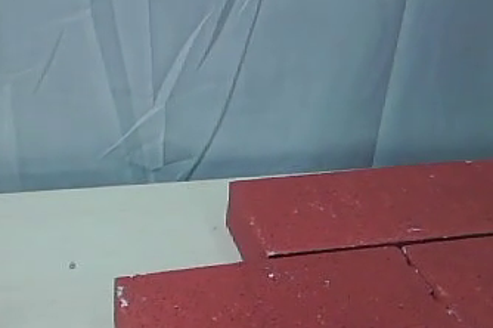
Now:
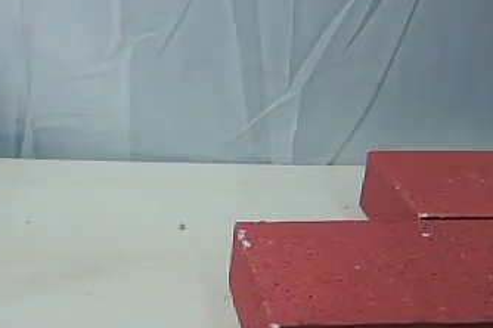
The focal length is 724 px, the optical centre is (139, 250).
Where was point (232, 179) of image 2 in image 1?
[116, 205]
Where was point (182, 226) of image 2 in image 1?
[72, 265]
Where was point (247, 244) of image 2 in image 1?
[124, 302]
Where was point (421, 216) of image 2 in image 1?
[269, 254]
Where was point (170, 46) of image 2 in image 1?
[48, 85]
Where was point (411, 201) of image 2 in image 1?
[262, 238]
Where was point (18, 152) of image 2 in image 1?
out of view
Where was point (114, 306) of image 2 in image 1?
out of view
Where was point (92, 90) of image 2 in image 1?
out of view
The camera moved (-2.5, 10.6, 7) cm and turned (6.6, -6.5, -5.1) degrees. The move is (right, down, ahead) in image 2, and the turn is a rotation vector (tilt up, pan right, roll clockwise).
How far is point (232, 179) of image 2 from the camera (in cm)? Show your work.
In image 1: (116, 205)
Lens distortion: small
Corrected for the turn = (116, 205) rotated by (-6.6, 6.5, 5.1) degrees = (199, 290)
Disparity in y = 290 - 179 = 111 px
Pixels from centre = 290 - 250 = 40 px
Depth = (focal length × move down - pixels from centre × move ahead) / disparity = (724 × 10.6 - 40 × 7) / 111 = (7674.4 - 280) / 111 = 7394.4 / 111 = 66.6 cm
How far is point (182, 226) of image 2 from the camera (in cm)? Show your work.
In image 1: (72, 265)
Lens distortion: small
Corrected for the turn = (72, 265) rotated by (-6.6, 6.5, 5.1) degrees = (149, 346)
Disparity in y = 346 - 226 = 120 px
Pixels from centre = 346 - 250 = 96 px
Depth = (focal length × move down - pixels from centre × move ahead) / disparity = (724 × 10.6 - 96 × 7) / 120 = (7674.4 - 672) / 120 = 7002.4 / 120 = 58.4 cm
